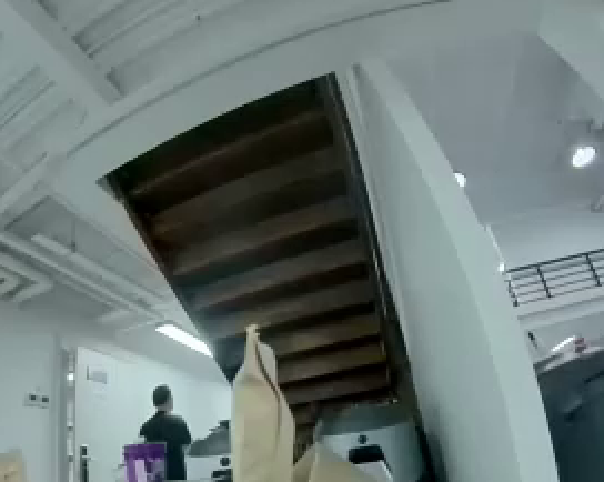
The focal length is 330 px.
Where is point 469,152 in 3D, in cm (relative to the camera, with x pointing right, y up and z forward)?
(266.4, 152.3, 542.7)

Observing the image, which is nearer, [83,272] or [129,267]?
[83,272]

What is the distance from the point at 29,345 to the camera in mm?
2040

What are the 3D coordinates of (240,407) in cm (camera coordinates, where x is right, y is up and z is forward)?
(-1.9, -5.2, 9.6)

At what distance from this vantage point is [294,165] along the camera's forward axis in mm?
1854

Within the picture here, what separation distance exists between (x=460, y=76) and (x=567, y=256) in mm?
3980

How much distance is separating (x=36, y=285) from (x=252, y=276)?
62.16 inches

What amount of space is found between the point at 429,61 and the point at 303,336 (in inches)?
150.01

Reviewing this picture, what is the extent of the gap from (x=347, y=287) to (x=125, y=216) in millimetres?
1426

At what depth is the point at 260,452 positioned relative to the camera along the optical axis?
0.089m

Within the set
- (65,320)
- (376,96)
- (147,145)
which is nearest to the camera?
(376,96)

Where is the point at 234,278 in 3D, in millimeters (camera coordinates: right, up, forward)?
(-430, -230, 2121)

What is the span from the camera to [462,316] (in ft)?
3.142

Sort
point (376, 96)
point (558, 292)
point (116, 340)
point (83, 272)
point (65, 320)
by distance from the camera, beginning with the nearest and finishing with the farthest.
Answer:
1. point (376, 96)
2. point (83, 272)
3. point (65, 320)
4. point (116, 340)
5. point (558, 292)

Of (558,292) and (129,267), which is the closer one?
(129,267)

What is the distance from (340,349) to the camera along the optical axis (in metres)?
2.368

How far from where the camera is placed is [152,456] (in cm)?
94.2

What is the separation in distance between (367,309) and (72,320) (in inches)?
97.81

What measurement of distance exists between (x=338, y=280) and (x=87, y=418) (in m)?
2.329

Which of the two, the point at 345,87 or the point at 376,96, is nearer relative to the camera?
the point at 376,96

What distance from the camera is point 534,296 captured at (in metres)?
5.821

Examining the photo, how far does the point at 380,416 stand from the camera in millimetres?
1425

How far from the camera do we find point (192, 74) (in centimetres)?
137.8
